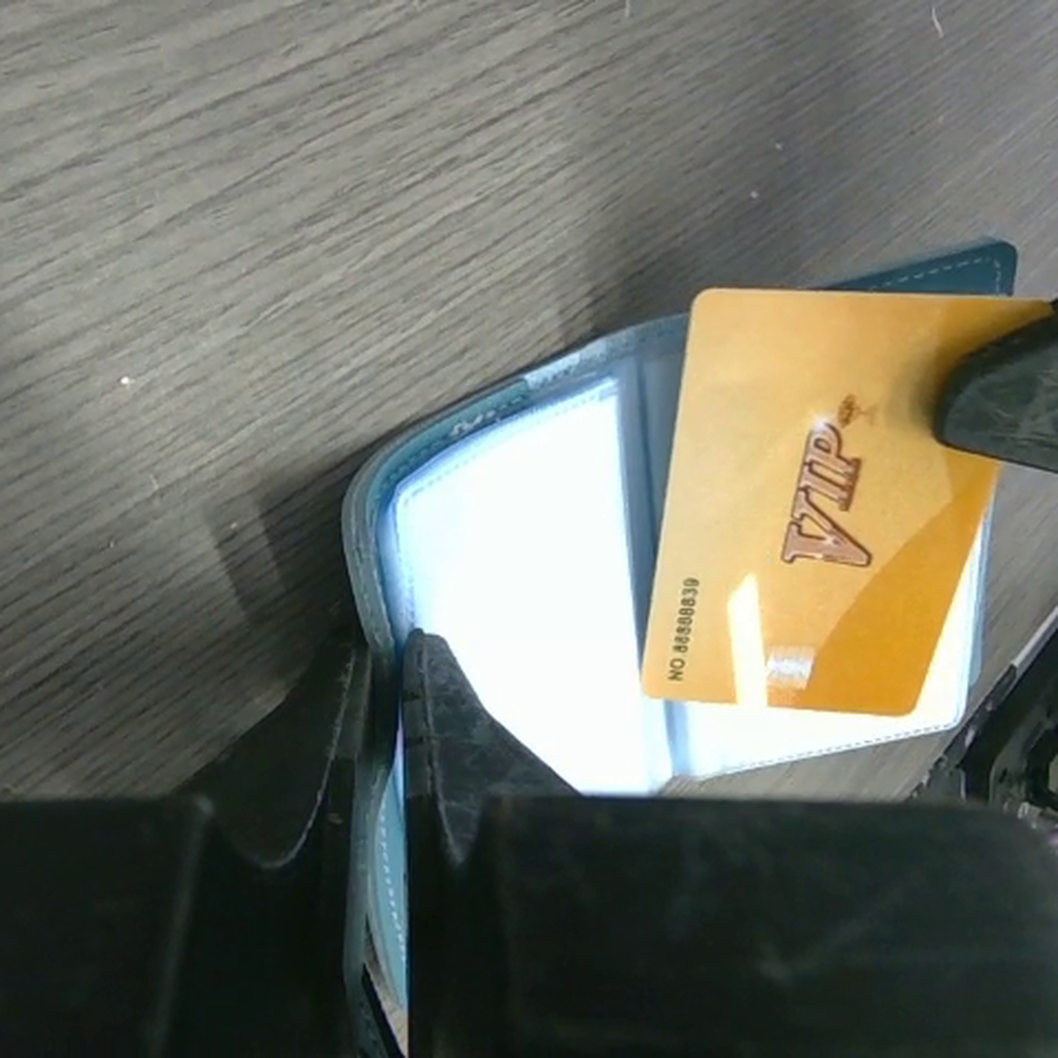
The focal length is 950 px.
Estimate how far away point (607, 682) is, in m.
0.184
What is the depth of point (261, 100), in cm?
12.3
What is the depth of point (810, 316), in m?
0.152
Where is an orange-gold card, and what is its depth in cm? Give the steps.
Location: (821, 508)
Opposite edges: (670, 474), (982, 518)
Size in pixels = sqrt((982 - 670)**2 + (518 - 474)**2) = 315 px
Actual size ~ 5.4 cm
Distance from the camera = focal length * actual size / size in pixels = 950 * 5.4 / 315 = 16.3 cm
